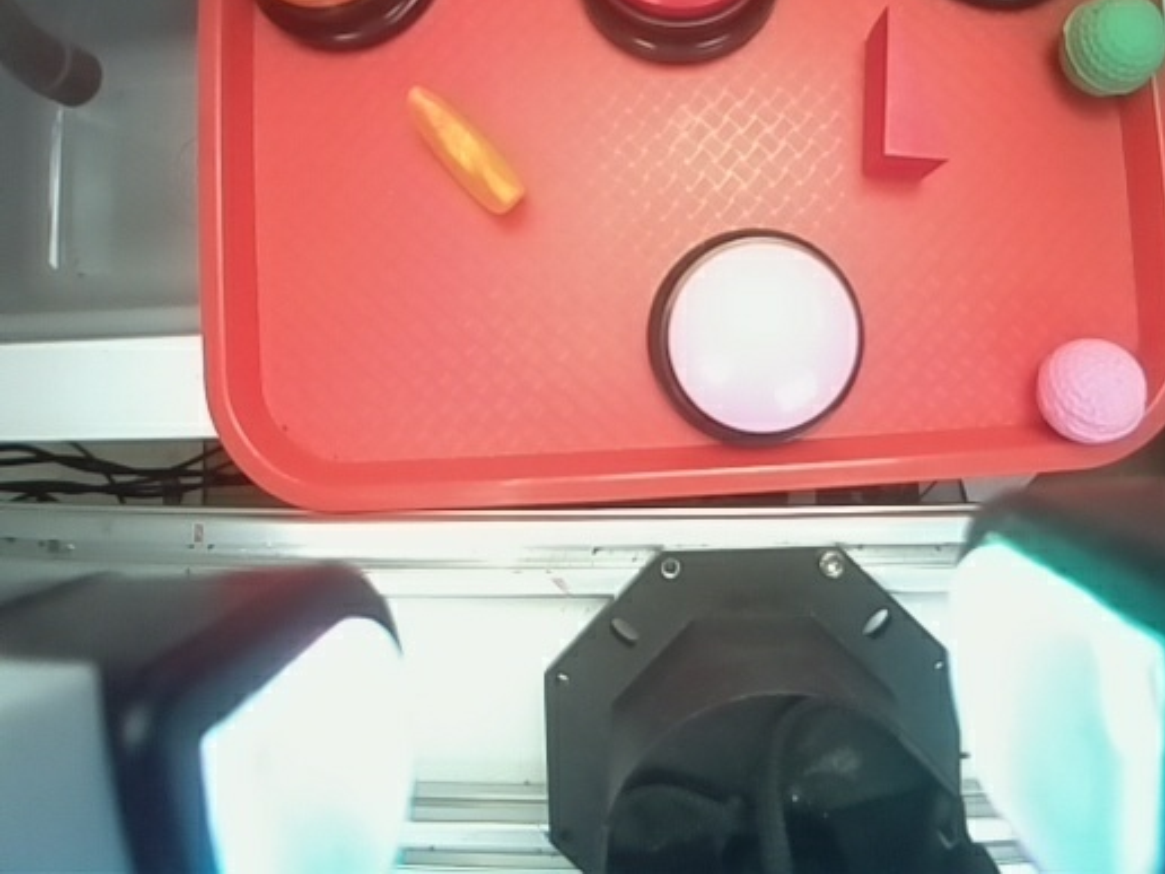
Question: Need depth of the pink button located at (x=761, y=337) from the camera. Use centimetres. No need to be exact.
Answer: approximately 29 cm

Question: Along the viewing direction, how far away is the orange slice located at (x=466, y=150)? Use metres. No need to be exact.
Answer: approximately 0.30 m

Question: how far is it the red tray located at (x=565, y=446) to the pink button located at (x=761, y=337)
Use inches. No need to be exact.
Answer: approximately 4 in

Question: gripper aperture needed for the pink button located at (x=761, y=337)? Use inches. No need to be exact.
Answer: approximately 3 in

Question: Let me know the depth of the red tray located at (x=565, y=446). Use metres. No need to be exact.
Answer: approximately 0.31 m

